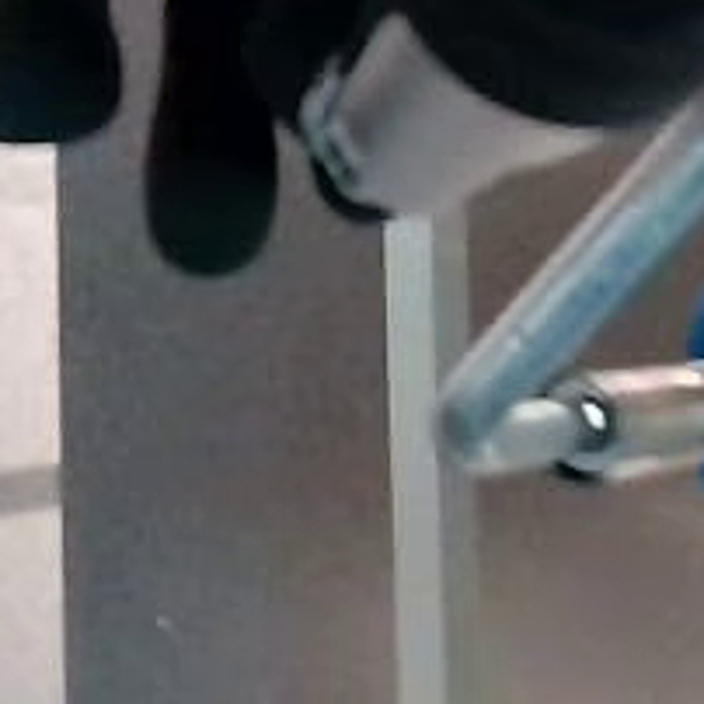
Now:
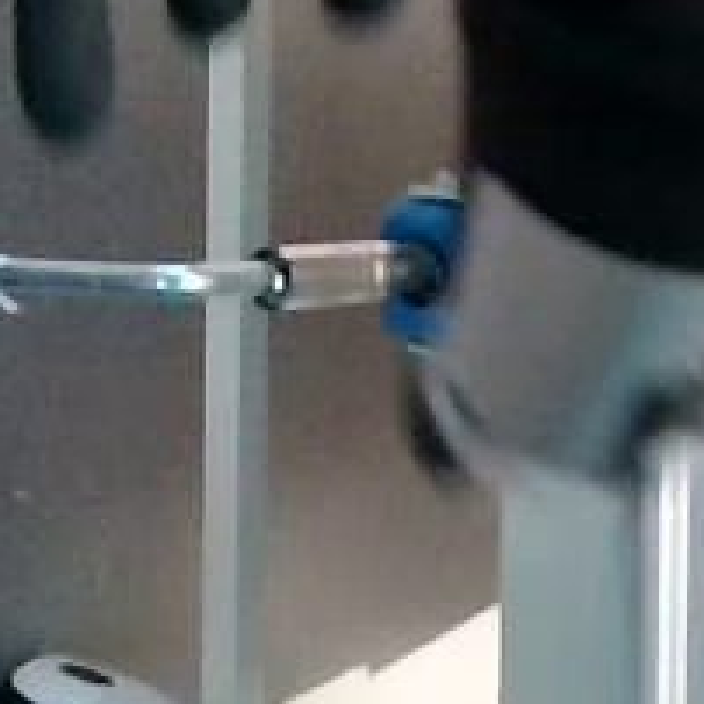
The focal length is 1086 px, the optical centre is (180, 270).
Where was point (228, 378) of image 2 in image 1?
[425, 484]
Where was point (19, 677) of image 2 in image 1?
out of view
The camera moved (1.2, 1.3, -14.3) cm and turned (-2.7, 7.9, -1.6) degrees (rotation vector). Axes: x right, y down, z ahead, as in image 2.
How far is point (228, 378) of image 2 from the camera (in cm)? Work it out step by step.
Same point in image 1: (425, 484)
Lens distortion: small
Without the rotation = (425, 484) rotated by (2.7, -7.9, 1.6) degrees = (265, 432)
Shift in y = 432 - 378 = 54 px
Pixels from centre = 432 - 270 = 162 px
Depth = (focal length × move down - pixels from centre × move ahead) / shift = (1086 × 1.3 - 162 × (-14.3)) / 54 = (1411.8 - (-2316.6)) / 54 = 3728.4 / 54 = 69.0 cm
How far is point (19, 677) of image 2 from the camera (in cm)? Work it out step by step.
Same point in image 1: out of view, so can't triangulate
Depth by eye ≈ 77.0 cm
